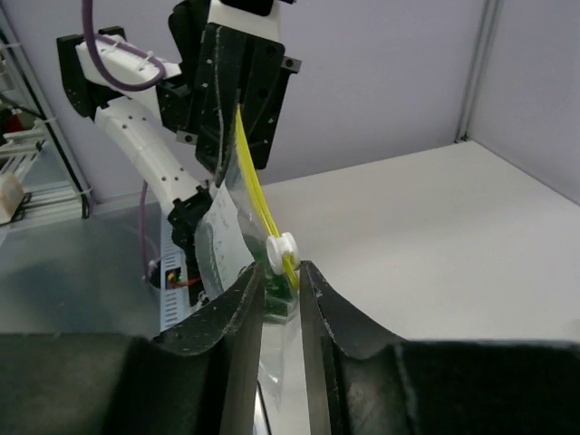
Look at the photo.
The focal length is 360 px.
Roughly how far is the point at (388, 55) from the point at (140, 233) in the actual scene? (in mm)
about 701 millimeters
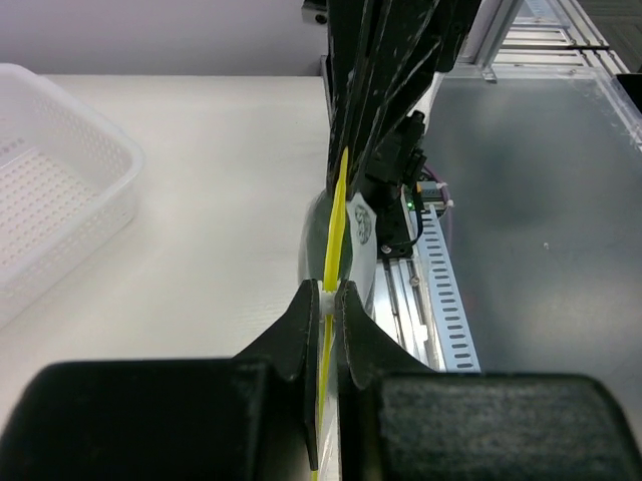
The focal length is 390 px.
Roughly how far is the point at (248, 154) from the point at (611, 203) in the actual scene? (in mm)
about 543 millimeters
